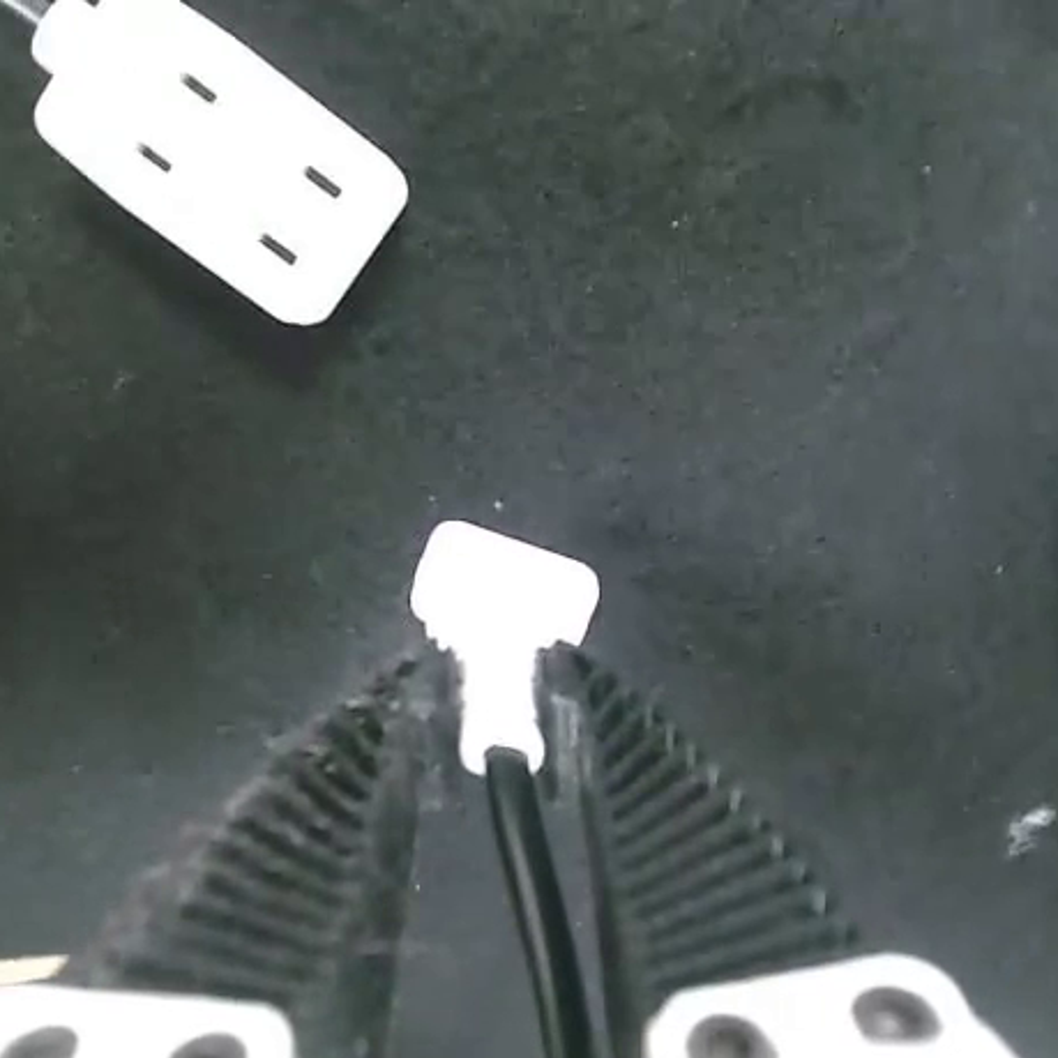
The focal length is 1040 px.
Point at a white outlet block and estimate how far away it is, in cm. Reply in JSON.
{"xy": [217, 157], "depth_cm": 16.0}
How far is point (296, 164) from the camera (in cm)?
16.2
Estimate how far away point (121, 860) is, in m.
0.203
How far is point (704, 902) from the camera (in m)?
0.089
